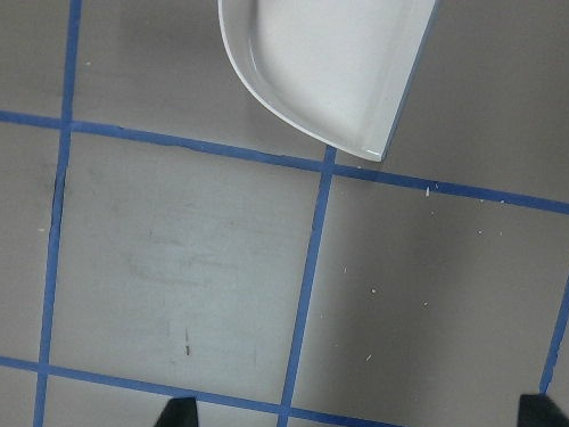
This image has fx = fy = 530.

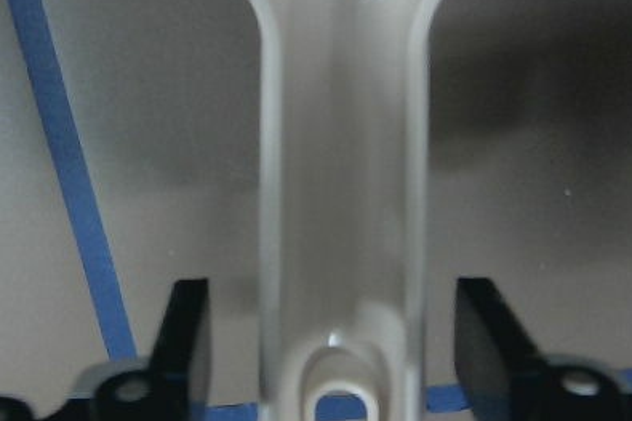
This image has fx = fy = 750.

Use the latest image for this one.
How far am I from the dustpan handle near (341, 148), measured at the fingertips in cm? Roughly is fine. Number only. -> 4
